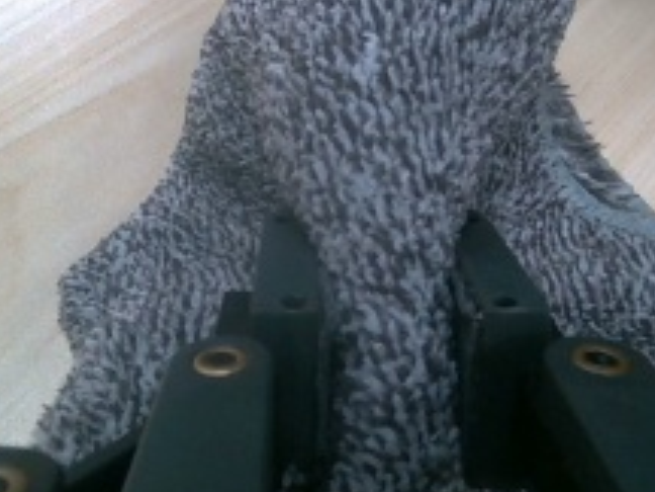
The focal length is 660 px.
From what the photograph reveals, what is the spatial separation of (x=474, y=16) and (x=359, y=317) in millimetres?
44

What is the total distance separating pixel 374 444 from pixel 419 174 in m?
0.034

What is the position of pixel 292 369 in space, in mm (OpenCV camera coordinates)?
(-4, 14, 75)

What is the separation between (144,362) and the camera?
0.094 metres

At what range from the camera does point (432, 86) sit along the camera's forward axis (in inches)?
3.49

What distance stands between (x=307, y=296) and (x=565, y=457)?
1.24 inches

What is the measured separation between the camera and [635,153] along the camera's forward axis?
17.5 centimetres

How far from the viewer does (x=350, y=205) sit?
86mm

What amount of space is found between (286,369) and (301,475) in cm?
1.5

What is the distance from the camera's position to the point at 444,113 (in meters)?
0.089

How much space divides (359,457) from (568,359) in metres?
0.027

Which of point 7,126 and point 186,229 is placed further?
point 7,126

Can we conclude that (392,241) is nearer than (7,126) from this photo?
Yes

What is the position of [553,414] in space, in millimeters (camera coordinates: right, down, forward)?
(22, 17, 67)

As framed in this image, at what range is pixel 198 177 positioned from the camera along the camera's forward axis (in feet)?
0.392

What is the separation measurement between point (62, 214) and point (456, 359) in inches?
4.15

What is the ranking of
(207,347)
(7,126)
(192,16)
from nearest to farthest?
(207,347) → (7,126) → (192,16)

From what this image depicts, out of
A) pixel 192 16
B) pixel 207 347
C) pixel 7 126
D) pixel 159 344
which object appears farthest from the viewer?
pixel 192 16

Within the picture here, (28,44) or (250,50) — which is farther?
(28,44)

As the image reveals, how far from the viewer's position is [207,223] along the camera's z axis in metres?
0.113

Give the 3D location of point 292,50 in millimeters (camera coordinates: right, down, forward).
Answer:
(-5, -27, 90)

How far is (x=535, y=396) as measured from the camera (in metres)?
0.072

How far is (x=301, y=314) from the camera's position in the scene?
0.244ft
